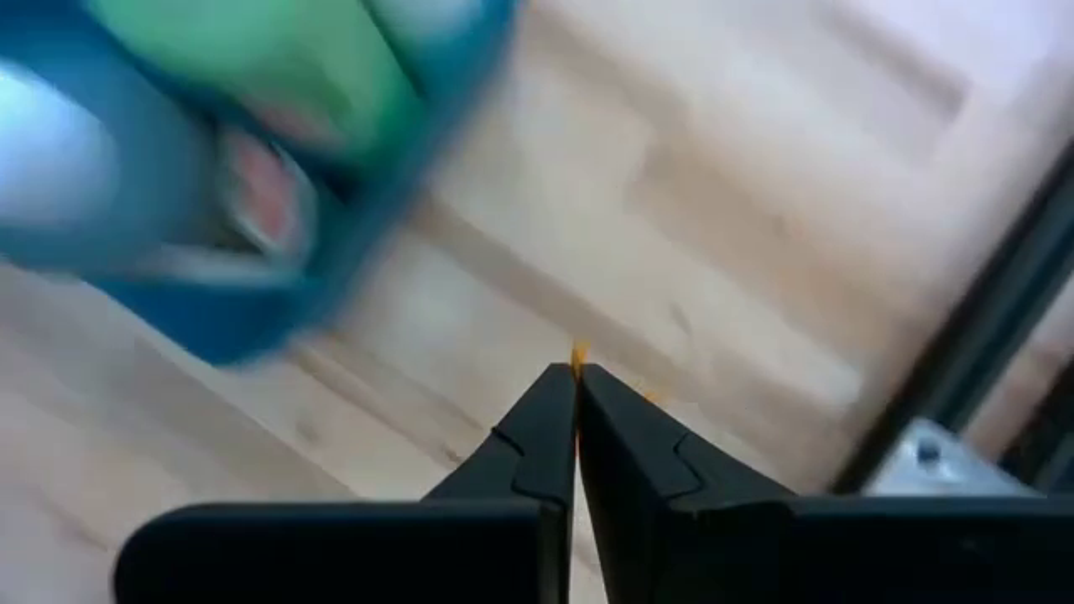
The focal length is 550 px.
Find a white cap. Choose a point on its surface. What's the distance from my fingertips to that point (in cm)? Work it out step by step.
Where the fingertips would meet: at (587, 391), depth ≈ 10.9 cm
White cap: at (57, 145), depth ≈ 10.6 cm
Ahead = object depth − fingertip depth = 10.6 − 10.9 = -0.3 cm
Right of the fingertips ≈ -10.4 cm
Down from the fingertips ≈ -4.8 cm
Distance = √(ahead² + right² + down²) = √((-0.3)² + (-10.4)² + (-4.8)²) = 11.5 cm
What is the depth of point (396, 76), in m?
0.186
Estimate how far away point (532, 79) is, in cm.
24.9
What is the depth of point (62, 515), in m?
0.255
